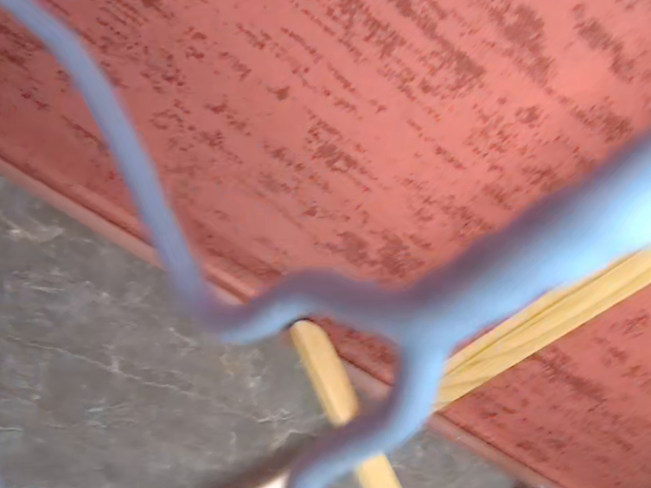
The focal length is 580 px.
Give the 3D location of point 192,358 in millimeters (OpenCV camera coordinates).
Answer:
(-104, 87, 475)

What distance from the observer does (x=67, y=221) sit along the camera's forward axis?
0.481m

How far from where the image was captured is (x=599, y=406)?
0.556 m

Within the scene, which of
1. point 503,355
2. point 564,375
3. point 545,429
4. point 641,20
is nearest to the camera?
point 641,20

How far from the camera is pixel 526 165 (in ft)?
1.329

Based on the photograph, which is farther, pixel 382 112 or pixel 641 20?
pixel 382 112

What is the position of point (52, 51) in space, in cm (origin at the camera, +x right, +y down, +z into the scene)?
(-18.6, -12.4, 43.3)

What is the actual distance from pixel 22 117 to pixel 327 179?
237mm

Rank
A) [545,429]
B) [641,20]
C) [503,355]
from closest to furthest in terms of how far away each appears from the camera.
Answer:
[641,20], [503,355], [545,429]

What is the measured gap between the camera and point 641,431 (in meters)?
0.569

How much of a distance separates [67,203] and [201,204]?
0.103 metres

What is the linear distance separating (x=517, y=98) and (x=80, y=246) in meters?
0.343

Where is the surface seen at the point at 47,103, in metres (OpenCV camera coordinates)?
(-0.203, -0.097, 0.463)

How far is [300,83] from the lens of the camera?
40.8 cm

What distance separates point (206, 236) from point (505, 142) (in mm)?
265

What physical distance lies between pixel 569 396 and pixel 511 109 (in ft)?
1.016

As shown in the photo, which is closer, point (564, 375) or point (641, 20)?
point (641, 20)

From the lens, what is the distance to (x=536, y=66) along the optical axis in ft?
1.182

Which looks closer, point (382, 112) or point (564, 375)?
point (382, 112)

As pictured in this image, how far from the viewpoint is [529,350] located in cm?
38.3

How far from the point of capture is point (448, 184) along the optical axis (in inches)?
16.96

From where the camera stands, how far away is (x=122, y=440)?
0.411 m

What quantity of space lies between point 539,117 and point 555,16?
0.206 ft
